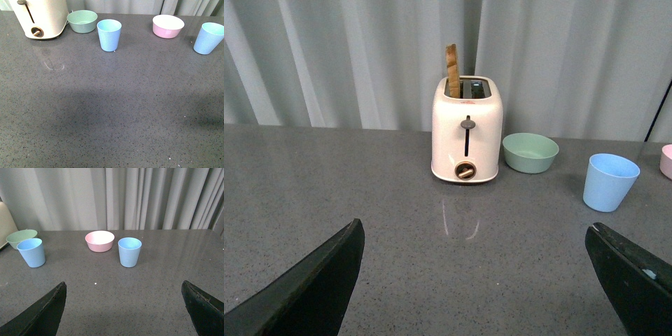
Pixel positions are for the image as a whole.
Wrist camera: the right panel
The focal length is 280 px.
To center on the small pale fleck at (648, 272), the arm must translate right.
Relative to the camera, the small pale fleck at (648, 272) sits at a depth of 7.3 centimeters.
